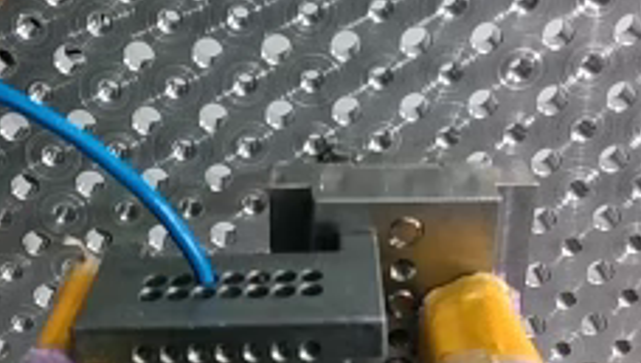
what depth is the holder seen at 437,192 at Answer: 12.6 cm.
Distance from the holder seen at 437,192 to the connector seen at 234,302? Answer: 3.4 cm.
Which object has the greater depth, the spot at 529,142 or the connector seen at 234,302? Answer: The spot at 529,142.
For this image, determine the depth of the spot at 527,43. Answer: 25.0 cm.
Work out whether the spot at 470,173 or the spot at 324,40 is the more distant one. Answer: The spot at 324,40.
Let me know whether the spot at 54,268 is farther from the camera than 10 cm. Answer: Yes.
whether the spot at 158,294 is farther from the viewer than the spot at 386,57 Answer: No.
